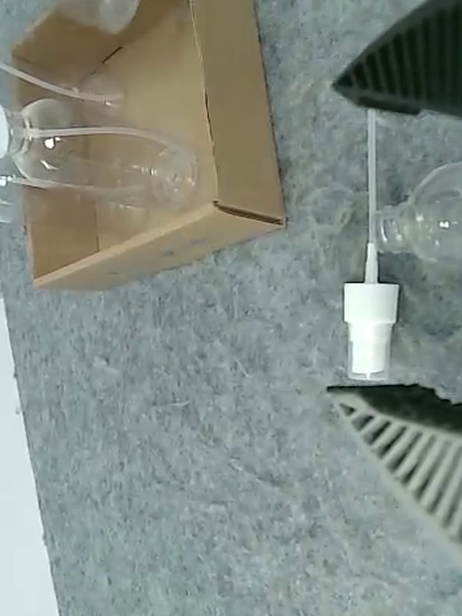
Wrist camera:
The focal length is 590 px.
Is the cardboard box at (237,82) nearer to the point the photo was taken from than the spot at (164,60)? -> Yep
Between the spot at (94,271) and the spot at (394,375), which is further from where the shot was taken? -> Comparing the spot at (394,375) with the spot at (94,271), the object at greater depth is the spot at (94,271).
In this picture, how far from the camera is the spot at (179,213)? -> Looking through the camera, the spot at (179,213) is about 39.5 cm away.
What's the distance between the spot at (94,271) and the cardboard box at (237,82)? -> A string stretched from the spot at (94,271) to the cardboard box at (237,82) would measure 14.6 cm.
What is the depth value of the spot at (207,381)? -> Relative to the camera, the spot at (207,381) sits at a depth of 37.1 cm.
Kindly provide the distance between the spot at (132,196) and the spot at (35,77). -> Measured in 3D, the distance from the spot at (132,196) to the spot at (35,77) is 12.1 cm.
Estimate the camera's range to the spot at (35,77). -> The camera sees the spot at (35,77) at a depth of 42.3 cm.
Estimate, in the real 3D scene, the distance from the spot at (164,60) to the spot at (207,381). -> The straight-line distance between the spot at (164,60) and the spot at (207,381) is 21.5 cm.
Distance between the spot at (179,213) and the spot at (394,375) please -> The vector from the spot at (179,213) to the spot at (394,375) has a length of 18.9 cm.
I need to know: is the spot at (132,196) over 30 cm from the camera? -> Yep
